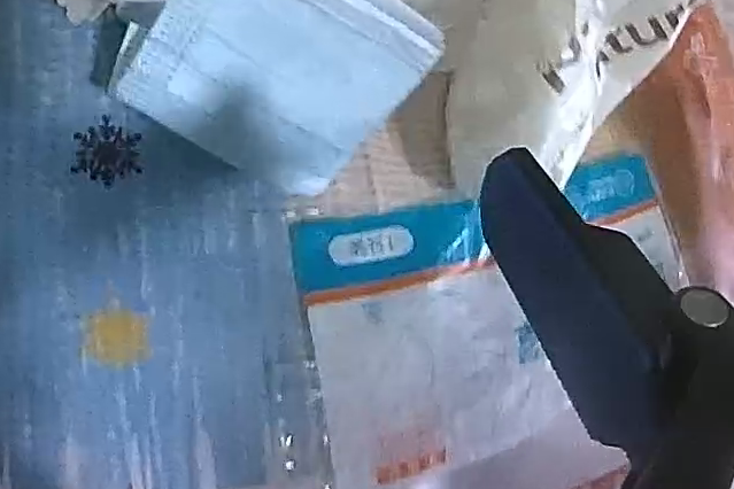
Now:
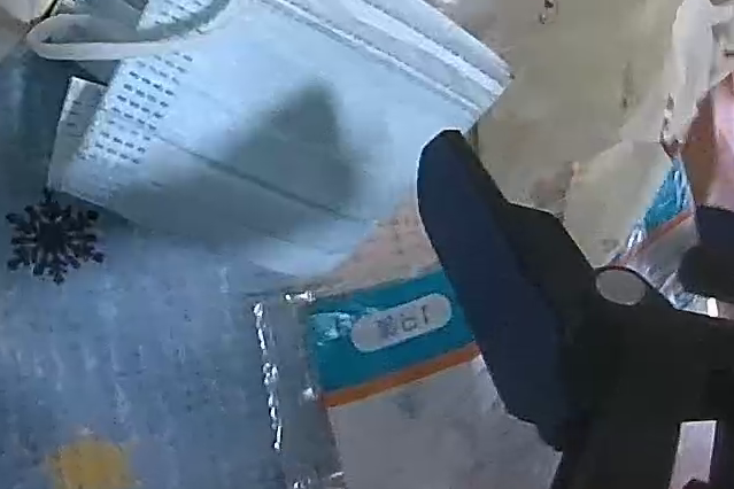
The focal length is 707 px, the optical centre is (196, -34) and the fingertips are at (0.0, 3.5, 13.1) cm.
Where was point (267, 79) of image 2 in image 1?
[263, 32]
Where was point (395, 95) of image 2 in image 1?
[356, 51]
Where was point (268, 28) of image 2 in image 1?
out of view
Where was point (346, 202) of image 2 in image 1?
[321, 131]
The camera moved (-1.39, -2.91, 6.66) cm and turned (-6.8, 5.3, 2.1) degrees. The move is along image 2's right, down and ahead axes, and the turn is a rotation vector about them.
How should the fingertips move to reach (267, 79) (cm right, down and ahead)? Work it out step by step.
In image 1: (263, 32)
Lens distortion: small
Corrected for the turn = (263, 32) rotated by (6.8, -5.3, -2.1) degrees = (198, -54)
Shift in y = -54 - 79 = -133 px
Pixels from centre = -54 - (-34) = -20 px
Depth = (focal length × move down - pixels from centre × move ahead) / shift = (707 × (-2.91) - (-20) × 6.66) / (-133) = (-2057.37 - (-133.2)) / (-133) = -1924.17 / (-133) = 14.5 cm
Right of the camera = (x - centre x) × depth / focal length = (267 - 196) × 14.5 / 707 = 1.5 cm
Down from the camera = (y - centre y) × depth / focal length = (79 - (-34)) × 14.5 / 707 = 2.3 cm
Offset = (right, down, depth) - fingertips = (1.5, 2.3, 14.5) - (0.0, 3.5, 13.1) = (1.5, -1.2, 1.4) cm
Is that point where the fingertips would close? no
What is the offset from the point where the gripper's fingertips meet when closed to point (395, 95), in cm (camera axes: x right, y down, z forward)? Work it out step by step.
In image 1: (356, 51)
Lens distortion: small
Corrected for the turn = (356, 51) rotated by (6.8, -5.3, -2.1) degrees = (289, -39)
Shift in y = -39 - 95 = -134 px
Pixels from centre = -39 - (-34) = -5 px
Depth = (focal length × move down - pixels from centre × move ahead) / shift = (707 × (-2.91) - (-5) × 6.66) / (-134) = (-2057.37 - (-33.3)) / (-134) = -2024.07 / (-134) = 15.1 cm
Right of the camera ≈ 4.4 cm
Down from the camera ≈ 2.9 cm
Offset = (right, down, depth) - fingertips = (4.4, 2.9, 15.1) - (0.0, 3.5, 13.1) = (4.4, -0.6, 2.0) cm
Is that point where the fingertips would close? no
